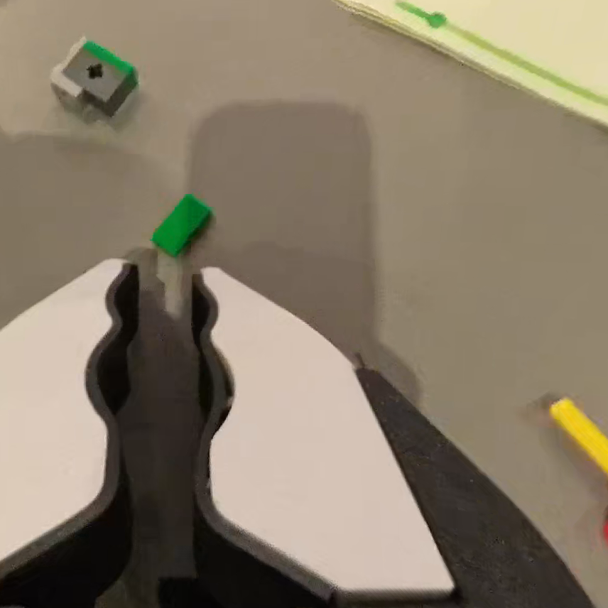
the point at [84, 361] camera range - 89 mm
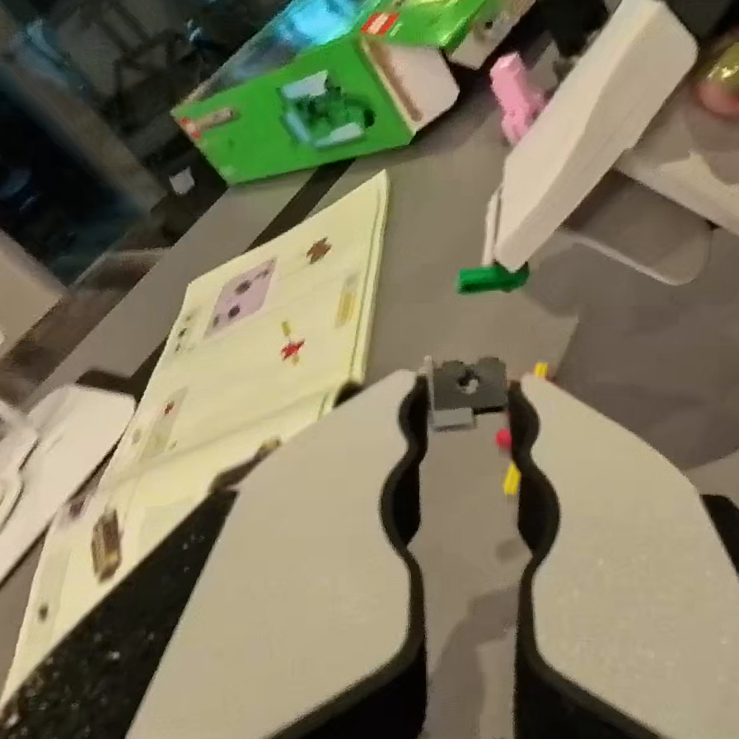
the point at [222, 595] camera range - 80 mm
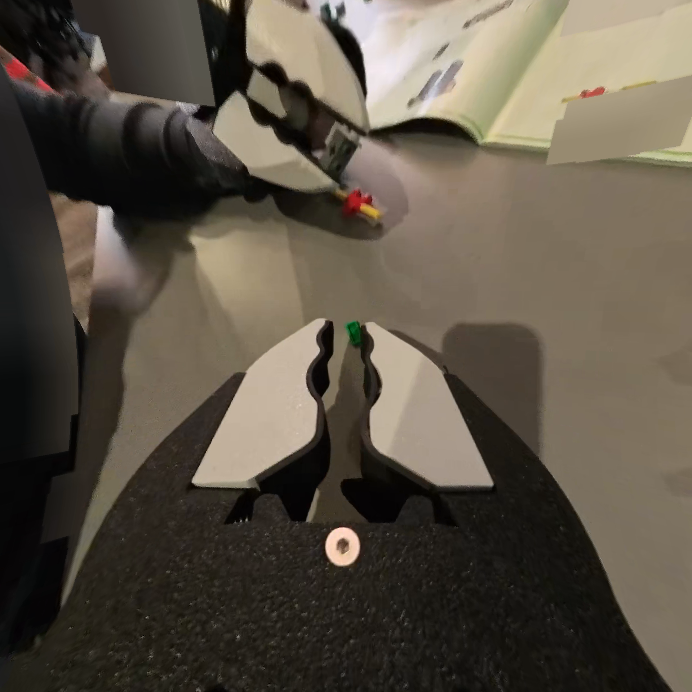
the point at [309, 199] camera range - 249 mm
